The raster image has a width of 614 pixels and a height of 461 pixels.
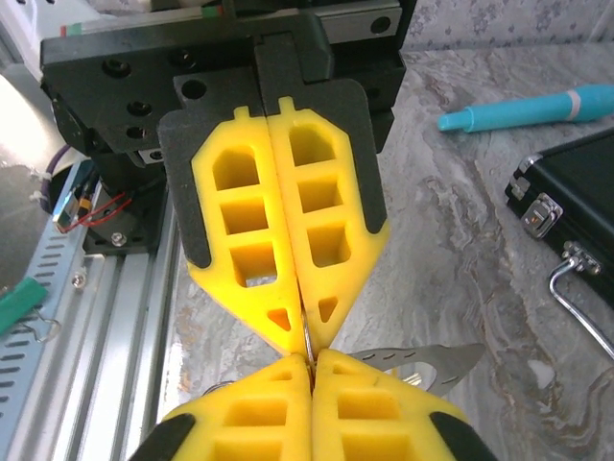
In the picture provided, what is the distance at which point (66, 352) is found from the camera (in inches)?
11.75

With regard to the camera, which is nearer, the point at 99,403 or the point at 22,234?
the point at 99,403

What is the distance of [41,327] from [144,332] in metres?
0.087

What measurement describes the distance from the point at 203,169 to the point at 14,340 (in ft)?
1.057

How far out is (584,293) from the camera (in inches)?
13.13

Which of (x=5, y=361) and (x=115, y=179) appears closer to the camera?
(x=5, y=361)

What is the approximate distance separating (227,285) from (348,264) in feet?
0.097

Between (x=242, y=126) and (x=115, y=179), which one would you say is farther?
(x=115, y=179)

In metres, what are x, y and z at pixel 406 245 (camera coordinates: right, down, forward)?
(0.096, 0.014, 0.367)

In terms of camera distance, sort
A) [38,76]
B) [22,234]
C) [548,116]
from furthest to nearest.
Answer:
[548,116] → [22,234] → [38,76]

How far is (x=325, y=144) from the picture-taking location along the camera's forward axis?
95 millimetres

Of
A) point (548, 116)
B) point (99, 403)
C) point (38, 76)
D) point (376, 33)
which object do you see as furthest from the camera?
point (548, 116)

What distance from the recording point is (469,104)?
0.522m

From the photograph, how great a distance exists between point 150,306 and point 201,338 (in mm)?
59

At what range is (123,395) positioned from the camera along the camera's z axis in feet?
0.915

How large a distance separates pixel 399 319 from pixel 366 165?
25.1 centimetres

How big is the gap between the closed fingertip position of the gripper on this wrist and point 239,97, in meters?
0.071

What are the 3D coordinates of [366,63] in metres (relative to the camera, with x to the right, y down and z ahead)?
(0.020, -0.056, 0.125)

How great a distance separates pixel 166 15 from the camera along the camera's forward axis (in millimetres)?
99

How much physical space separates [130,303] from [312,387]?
299 mm

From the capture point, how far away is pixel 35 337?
30.4cm

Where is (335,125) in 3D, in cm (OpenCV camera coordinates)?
(0.7, -2.6, 9.3)

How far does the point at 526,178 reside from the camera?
0.357 m

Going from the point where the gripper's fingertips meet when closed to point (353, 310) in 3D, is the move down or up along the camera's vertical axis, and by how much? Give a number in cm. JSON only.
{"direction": "down", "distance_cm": 3.3}

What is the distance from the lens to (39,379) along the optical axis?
0.935ft

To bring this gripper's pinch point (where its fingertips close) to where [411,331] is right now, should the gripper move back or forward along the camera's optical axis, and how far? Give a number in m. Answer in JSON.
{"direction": "forward", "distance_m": 0.218}

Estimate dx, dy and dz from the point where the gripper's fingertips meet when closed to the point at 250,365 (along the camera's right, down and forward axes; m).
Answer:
(-0.046, 0.070, 0.199)
